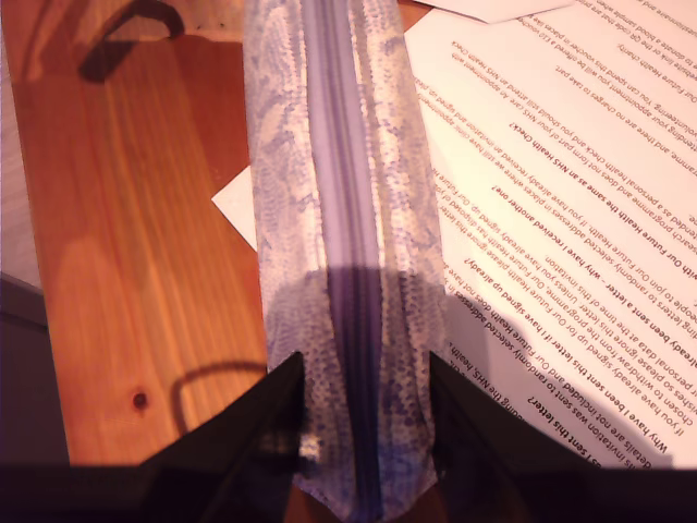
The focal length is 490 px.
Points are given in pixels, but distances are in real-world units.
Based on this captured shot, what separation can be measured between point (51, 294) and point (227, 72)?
0.13 metres

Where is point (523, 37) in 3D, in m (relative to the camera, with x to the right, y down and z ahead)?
(0.074, -0.100, 0.219)

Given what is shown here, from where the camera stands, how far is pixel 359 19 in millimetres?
131

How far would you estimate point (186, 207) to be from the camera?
0.22 m

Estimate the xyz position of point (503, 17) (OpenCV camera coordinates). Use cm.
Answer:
(6.7, -11.1, 22.3)

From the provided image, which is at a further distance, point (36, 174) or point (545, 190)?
point (36, 174)

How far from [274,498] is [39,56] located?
0.26 m

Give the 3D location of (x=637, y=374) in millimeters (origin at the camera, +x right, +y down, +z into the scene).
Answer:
(99, 39, 174)

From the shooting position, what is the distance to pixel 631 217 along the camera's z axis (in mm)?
190

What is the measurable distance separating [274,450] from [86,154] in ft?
0.64

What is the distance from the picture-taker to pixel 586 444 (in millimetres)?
169

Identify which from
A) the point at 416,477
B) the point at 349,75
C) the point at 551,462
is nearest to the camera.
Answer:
the point at 551,462

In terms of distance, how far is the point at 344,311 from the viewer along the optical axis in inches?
4.11

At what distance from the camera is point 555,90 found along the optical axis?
0.687ft

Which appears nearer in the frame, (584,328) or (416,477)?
(416,477)

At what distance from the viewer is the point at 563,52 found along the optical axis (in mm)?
214

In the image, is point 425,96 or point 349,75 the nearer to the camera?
point 349,75

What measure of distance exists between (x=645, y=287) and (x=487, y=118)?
0.09 meters

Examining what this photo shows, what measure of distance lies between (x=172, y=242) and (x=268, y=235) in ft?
0.34

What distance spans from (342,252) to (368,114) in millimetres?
37

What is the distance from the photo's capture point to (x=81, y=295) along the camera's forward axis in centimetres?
21.3

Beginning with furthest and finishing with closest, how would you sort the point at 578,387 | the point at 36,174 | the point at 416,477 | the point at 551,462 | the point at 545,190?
the point at 36,174 → the point at 545,190 → the point at 578,387 → the point at 416,477 → the point at 551,462

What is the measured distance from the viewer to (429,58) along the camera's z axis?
0.729 ft
